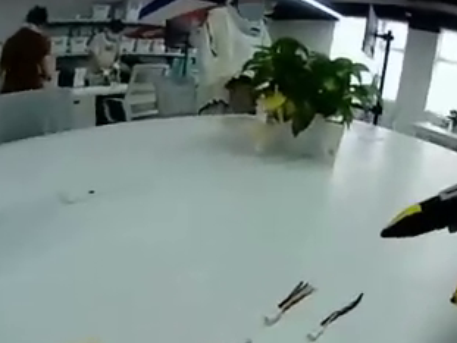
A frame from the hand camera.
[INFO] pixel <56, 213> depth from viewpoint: 437 millimeters.
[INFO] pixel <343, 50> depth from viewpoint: 5249 millimeters.
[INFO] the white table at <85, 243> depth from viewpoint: 367 millimeters.
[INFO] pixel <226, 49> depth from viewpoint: 1517 millimeters.
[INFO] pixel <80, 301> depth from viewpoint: 269 millimeters.
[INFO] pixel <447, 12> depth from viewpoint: 3557 millimeters.
